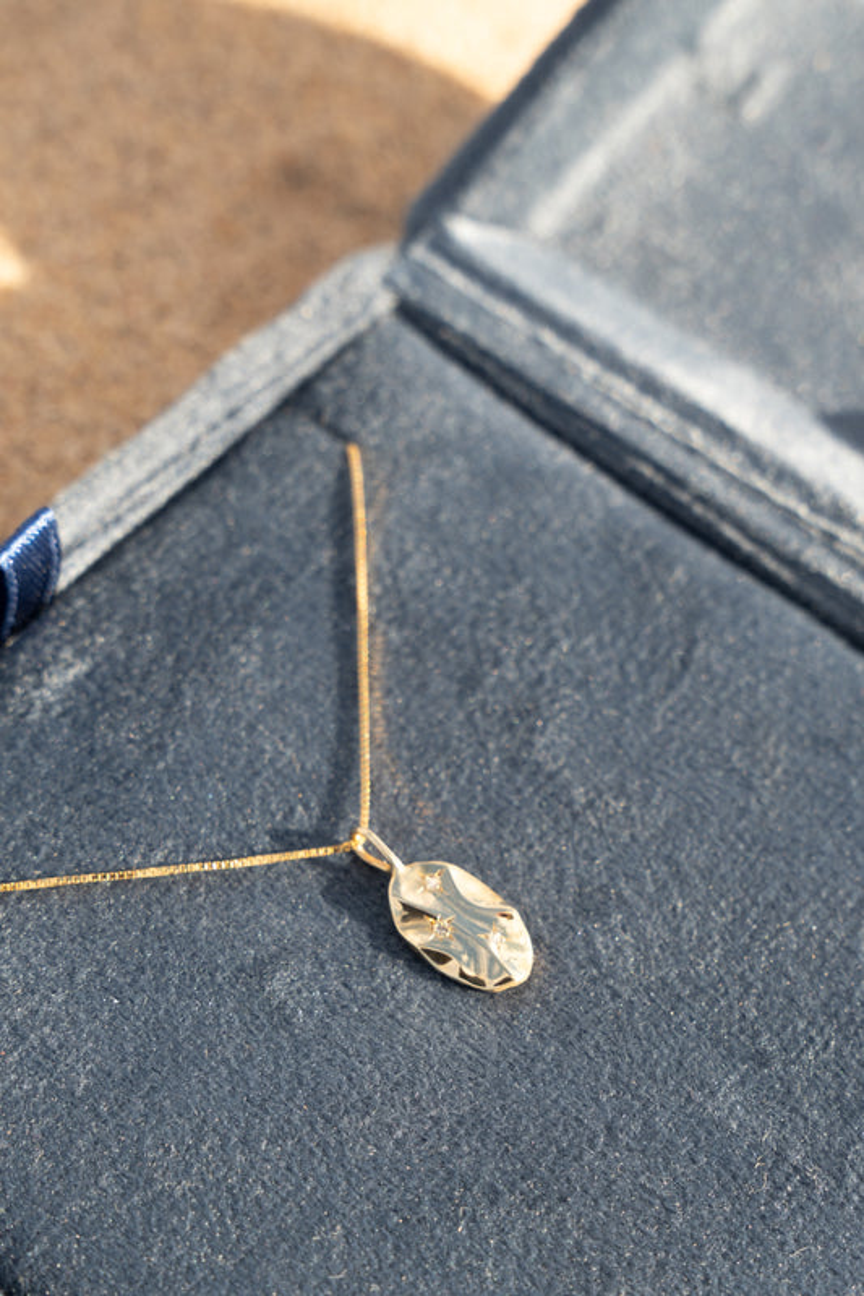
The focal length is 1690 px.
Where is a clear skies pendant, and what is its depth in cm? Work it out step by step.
Position in the image: (454, 920)
Edges: (357, 836), (526, 980)
Apparent span = √((526 - 357)² + (980 - 836)²) = 222 px
Physical span ≈ 1.7 cm
Depth = focal length · physical span / apparent span = 1690 · 1.7 / 222 = 12.9 cm
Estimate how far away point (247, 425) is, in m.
0.15
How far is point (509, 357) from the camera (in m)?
0.16
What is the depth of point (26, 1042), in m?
0.13
